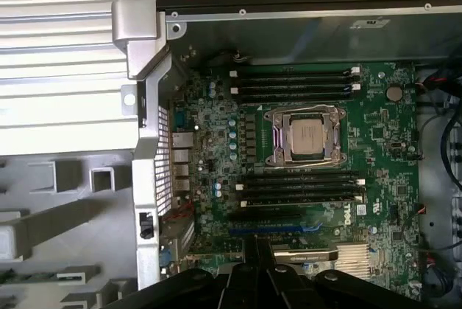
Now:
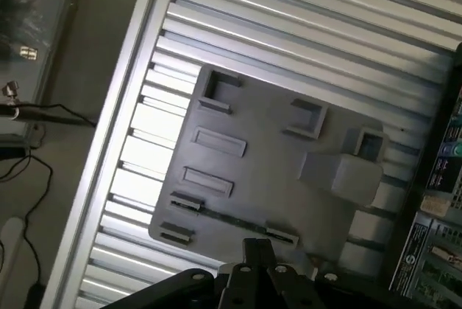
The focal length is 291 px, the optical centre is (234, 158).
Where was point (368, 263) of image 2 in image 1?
hidden
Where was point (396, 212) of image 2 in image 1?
hidden
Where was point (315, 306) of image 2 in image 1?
on the gripper
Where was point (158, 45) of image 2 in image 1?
out of view
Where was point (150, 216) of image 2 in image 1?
out of view
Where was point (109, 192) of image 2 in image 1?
out of view
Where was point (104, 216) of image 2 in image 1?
out of view
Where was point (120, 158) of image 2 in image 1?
out of view
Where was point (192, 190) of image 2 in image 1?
out of view
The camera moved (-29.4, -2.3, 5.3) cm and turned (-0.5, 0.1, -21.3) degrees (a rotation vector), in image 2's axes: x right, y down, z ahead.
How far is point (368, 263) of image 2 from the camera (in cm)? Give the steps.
Same point in image 1: hidden, so can't triangulate
Depth by eye ≈ 33.6 cm
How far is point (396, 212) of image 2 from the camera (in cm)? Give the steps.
Same point in image 1: hidden, so can't triangulate
Depth by eye ≈ 33.4 cm
